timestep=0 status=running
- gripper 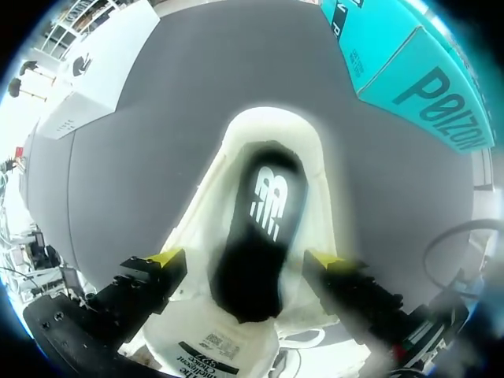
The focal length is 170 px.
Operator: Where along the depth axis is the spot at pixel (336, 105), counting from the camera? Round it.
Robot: 17 centimeters.
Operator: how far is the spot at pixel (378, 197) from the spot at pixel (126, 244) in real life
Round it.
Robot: 36 centimeters.
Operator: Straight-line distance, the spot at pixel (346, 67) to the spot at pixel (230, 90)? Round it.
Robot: 18 centimeters.
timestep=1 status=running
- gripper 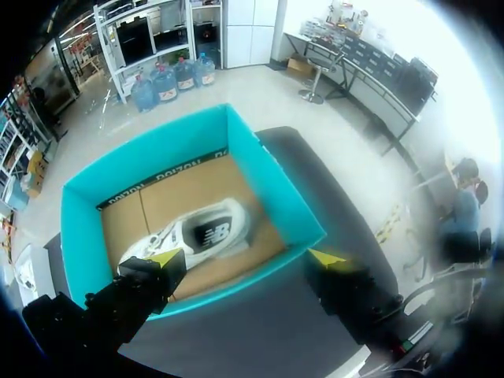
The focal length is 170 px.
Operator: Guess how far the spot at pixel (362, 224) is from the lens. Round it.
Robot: 36 centimeters.
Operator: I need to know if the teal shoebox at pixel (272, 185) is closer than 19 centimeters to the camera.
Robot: Nope.
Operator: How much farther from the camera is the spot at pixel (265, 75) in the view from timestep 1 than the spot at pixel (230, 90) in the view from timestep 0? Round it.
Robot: 195 centimeters.
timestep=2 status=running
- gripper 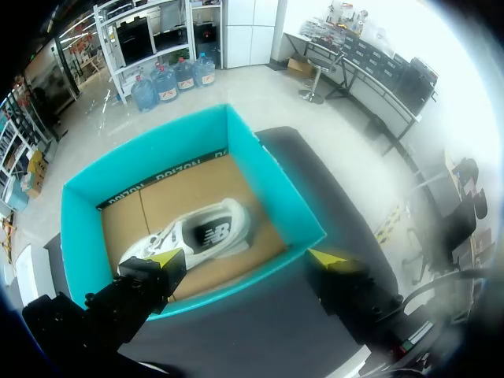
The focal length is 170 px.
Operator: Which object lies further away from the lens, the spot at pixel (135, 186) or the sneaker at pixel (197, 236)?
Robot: The spot at pixel (135, 186).
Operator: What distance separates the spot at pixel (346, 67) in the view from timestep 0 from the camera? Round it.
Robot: 16 centimeters.
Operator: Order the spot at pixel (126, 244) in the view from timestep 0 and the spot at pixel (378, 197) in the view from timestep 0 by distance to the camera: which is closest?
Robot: The spot at pixel (378, 197) in the view from timestep 0.
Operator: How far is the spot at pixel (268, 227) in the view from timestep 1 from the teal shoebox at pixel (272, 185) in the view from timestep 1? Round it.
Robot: 11 centimeters.
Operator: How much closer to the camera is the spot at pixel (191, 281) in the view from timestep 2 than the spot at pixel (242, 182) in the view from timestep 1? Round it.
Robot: 10 centimeters.
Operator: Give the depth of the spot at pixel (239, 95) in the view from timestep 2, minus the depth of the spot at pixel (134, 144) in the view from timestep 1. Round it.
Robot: 157 centimeters.
